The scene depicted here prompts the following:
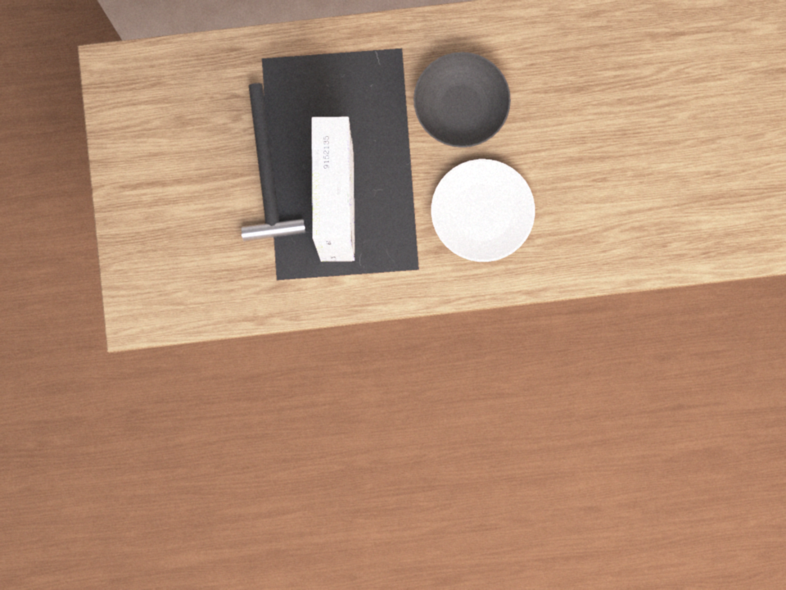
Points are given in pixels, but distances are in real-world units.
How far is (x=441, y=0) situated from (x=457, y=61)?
0.751 m

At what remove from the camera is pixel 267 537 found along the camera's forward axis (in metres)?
3.857

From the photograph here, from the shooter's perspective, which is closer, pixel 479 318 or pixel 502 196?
pixel 502 196

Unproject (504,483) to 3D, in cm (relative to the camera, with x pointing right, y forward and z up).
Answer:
(24.8, 386.8, -41.8)

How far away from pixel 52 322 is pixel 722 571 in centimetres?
158.7

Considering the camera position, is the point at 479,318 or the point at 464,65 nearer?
the point at 464,65

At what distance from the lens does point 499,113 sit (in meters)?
3.090

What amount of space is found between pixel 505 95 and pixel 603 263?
0.343m

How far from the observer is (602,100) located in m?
3.114

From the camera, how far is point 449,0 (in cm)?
381.8

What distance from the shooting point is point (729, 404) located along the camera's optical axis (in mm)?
3885

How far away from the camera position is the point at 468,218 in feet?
10.129

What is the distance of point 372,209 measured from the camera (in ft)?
10.145

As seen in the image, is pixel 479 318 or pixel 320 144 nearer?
pixel 320 144

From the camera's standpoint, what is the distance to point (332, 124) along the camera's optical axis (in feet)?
9.226

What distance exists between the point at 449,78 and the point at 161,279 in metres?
0.623

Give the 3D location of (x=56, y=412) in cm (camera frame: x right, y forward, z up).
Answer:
(-75.1, 389.0, -26.2)
